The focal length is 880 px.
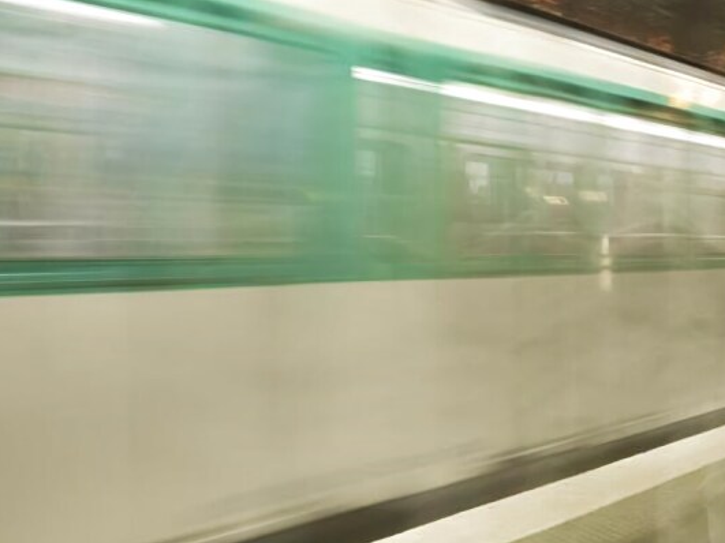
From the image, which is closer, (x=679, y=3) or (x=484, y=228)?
(x=484, y=228)

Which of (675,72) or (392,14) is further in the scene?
(675,72)

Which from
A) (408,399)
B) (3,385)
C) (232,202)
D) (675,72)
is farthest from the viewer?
(675,72)

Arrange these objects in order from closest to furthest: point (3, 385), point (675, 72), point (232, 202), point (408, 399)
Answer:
point (3, 385) → point (232, 202) → point (408, 399) → point (675, 72)

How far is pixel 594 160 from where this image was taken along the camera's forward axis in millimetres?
4036

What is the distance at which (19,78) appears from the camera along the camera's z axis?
230 cm

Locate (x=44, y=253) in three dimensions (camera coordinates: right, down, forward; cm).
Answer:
(-84, -5, 233)

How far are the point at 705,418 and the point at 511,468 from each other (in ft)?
6.12

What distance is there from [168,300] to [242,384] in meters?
0.38

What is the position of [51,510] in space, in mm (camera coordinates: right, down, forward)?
(-842, 648, 2381)

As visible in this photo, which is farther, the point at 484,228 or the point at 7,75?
the point at 484,228

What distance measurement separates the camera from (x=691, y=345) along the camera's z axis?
483 centimetres

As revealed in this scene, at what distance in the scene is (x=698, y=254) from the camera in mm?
4815

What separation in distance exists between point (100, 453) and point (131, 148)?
34.0 inches

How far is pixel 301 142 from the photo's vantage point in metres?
2.89

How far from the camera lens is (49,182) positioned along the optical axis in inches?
92.0

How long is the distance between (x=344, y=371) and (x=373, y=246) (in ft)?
1.48

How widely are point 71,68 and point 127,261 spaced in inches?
21.5

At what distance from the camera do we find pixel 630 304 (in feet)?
14.0

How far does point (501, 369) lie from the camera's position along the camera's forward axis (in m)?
3.62

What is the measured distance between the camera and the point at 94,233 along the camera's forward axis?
2.43 meters

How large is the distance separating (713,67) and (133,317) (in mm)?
3956

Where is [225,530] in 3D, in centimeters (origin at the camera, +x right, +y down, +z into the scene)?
(-42, 80, 272)
